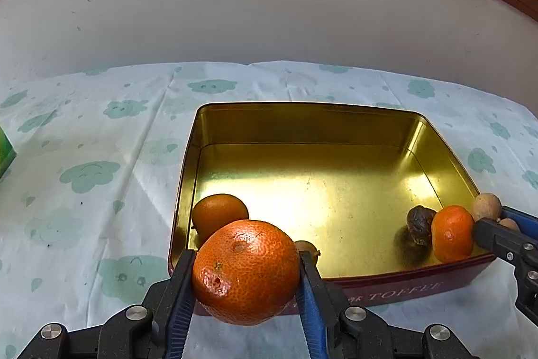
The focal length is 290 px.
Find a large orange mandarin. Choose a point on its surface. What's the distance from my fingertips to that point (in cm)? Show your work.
Where the fingertips would meet: at (244, 257), depth: about 13.1 cm
Large orange mandarin: at (246, 272), depth: about 9.4 cm
Forward = object depth - fingertip depth = 9.4 - 13.1 = -3.7 cm
Right of the fingertips: about 0.1 cm
Down from the fingertips: about -0.5 cm
Distance = sqrt(forward^2 + right^2 + down^2) = sqrt((-3.7)^2 + 0.1^2 + (-0.5)^2) = 3.7 cm
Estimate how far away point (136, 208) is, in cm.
23.9
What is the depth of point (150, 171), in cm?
27.1
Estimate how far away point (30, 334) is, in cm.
15.0
